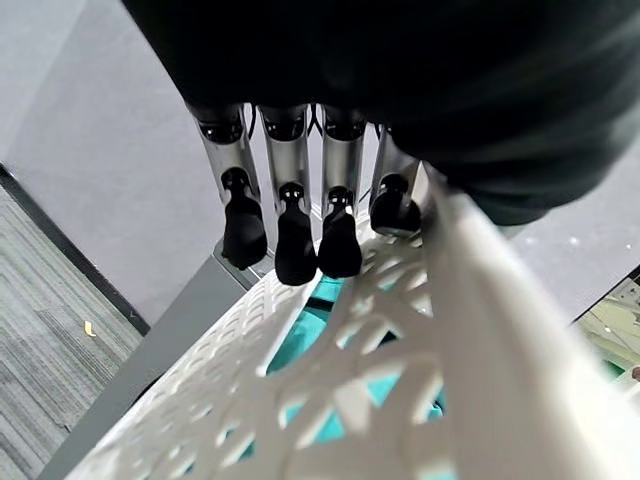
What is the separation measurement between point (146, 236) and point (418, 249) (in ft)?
3.351

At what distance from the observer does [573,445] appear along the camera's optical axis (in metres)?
0.043

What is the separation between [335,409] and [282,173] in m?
0.092

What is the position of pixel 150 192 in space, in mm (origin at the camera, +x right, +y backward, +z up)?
(-538, -956, 200)

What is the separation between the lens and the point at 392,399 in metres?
0.082

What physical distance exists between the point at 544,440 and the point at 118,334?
1.110m

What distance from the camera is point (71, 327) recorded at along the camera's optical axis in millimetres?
834

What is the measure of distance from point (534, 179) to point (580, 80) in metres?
0.024

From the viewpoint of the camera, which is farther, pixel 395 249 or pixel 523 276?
pixel 395 249

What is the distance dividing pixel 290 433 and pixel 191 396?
9.5 cm

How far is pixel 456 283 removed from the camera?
7.6 cm

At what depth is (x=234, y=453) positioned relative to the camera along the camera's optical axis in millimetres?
109

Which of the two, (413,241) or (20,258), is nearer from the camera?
(413,241)

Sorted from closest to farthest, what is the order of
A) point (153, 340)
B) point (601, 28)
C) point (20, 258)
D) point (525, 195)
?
point (601, 28), point (525, 195), point (153, 340), point (20, 258)

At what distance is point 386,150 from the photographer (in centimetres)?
11.1

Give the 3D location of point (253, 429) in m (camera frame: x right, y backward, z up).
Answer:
(-0.027, -0.114, -0.062)

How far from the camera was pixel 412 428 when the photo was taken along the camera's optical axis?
0.073m

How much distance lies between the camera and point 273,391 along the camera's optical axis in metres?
0.124

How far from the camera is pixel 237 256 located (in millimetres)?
107

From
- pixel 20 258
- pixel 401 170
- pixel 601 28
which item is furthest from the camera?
pixel 20 258

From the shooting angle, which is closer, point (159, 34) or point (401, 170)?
point (159, 34)

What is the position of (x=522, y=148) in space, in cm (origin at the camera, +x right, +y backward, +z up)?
(4.8, -7.7, 2.7)

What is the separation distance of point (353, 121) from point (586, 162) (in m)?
0.069
